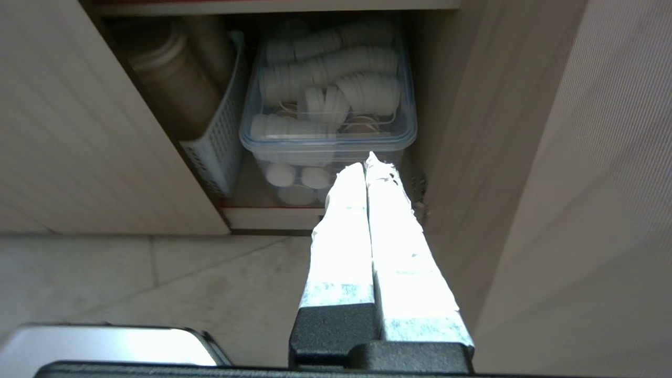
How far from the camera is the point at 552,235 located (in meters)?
0.254

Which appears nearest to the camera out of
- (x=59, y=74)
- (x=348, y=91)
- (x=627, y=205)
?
(x=627, y=205)

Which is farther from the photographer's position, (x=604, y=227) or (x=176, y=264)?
(x=176, y=264)

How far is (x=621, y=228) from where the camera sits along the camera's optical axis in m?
0.193

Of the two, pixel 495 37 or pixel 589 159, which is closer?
pixel 589 159

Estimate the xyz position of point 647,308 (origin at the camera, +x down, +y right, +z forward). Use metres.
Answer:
(0.064, 0.167, 0.181)

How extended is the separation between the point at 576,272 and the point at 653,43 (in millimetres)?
146

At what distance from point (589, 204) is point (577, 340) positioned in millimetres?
99

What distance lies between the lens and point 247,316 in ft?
2.291

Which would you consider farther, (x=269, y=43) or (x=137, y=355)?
(x=269, y=43)

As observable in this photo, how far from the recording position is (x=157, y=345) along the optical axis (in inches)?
17.40

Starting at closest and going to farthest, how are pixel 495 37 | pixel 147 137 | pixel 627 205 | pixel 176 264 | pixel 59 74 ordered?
pixel 627 205
pixel 495 37
pixel 59 74
pixel 147 137
pixel 176 264

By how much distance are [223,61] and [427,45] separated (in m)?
0.396

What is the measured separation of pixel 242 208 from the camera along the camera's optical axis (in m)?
0.713

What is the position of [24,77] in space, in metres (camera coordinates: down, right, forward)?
(-0.129, -0.360, 0.385)

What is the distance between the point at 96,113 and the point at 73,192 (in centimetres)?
27.4

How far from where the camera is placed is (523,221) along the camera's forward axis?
0.290m

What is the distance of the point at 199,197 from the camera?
1.993ft

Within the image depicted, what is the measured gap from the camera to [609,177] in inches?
7.83

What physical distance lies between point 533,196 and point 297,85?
20.09 inches

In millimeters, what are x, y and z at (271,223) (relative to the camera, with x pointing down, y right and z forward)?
(72, -146, 746)

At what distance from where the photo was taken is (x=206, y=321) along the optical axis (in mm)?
697

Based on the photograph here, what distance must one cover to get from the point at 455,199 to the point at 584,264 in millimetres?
224
